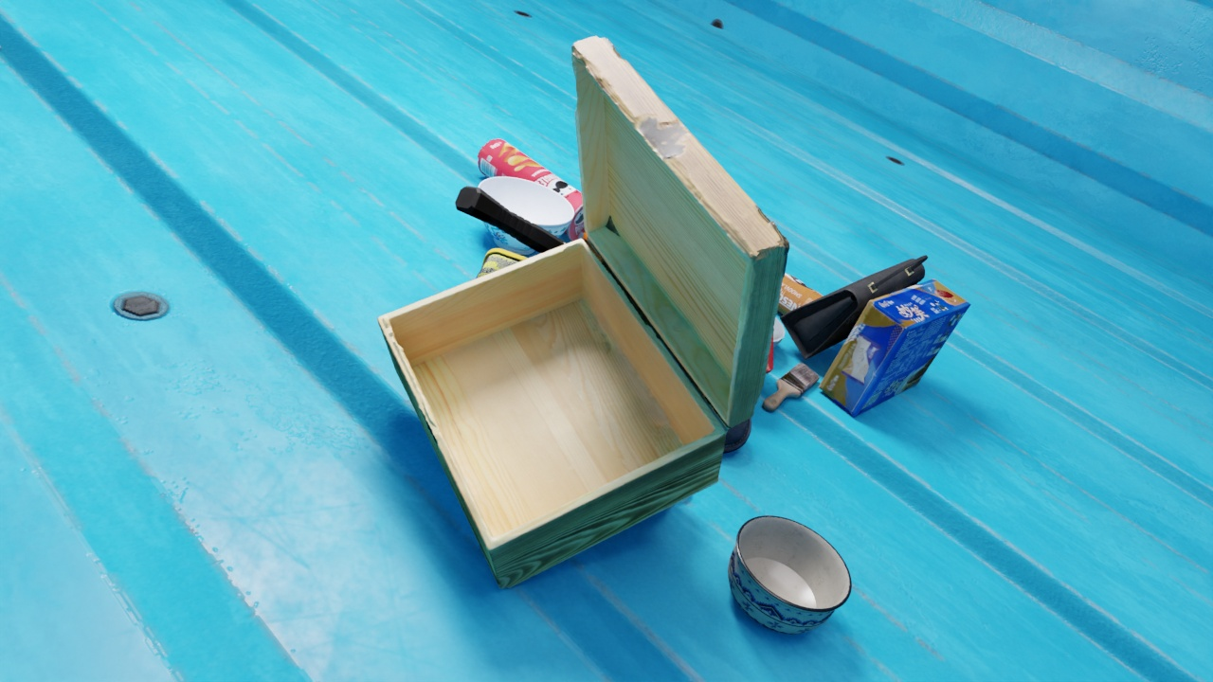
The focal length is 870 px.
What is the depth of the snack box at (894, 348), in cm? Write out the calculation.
Edge pixels: (938, 281), (847, 412)
True size across the line of sight ≈ 22.6 cm
Size in pixels = √((938 − 847)² + (412 − 281)²) = 160 px
Depth = focal length × true size ÷ size in pixels = 870 × 22.6 ÷ 160 = 122.9 cm
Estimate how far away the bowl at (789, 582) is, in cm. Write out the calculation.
Edge pixels: (728, 576), (850, 576)
True size across the line of sight ≈ 11.7 cm
Size in pixels = 850 − 728 = 122 px
Depth = focal length × true size ÷ size in pixels = 870 × 11.7 ÷ 122 = 83.4 cm
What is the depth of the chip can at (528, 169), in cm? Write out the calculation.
Edge pixels: (479, 151), (583, 229)
True size across the line of sight ≈ 21.2 cm
Size in pixels = √((583 − 479)² + (229 − 151)²) = 130 px
Depth = focal length × true size ÷ size in pixels = 870 × 21.2 ÷ 130 = 141.9 cm
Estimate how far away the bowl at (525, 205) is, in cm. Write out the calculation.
Edge pixels: (478, 184), (574, 214)
True size across the line of sight ≈ 14.9 cm
Size in pixels = √((574 − 478)² + (214 − 184)²) = 101 px
Depth = focal length × true size ÷ size in pixels = 870 × 14.9 ÷ 101 = 128.3 cm
